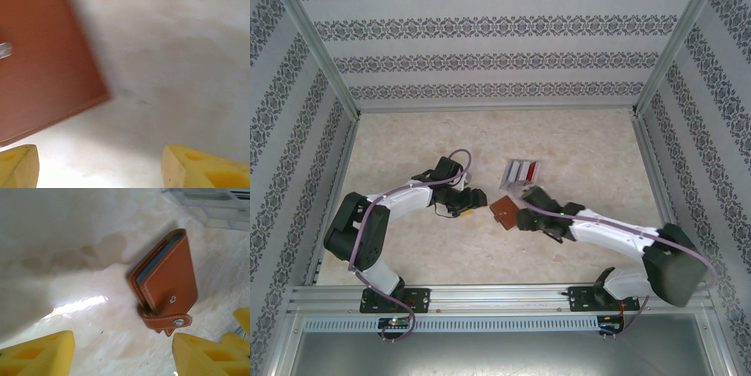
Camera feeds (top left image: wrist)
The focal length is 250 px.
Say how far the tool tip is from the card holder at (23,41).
0.084 m.
